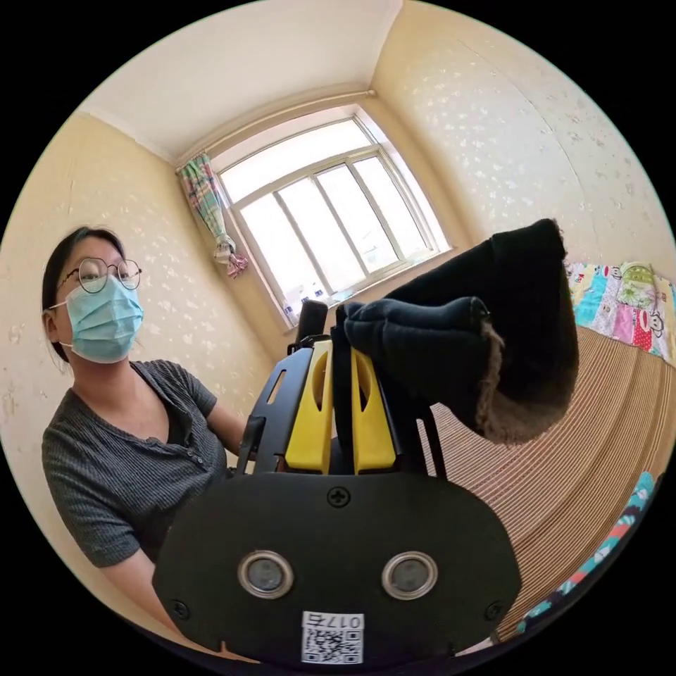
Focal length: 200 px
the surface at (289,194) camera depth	1.445 metres
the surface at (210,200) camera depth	1.113 metres
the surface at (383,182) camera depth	1.483 metres
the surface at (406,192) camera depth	1.483 metres
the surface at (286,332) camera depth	1.630 metres
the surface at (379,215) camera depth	1.574 metres
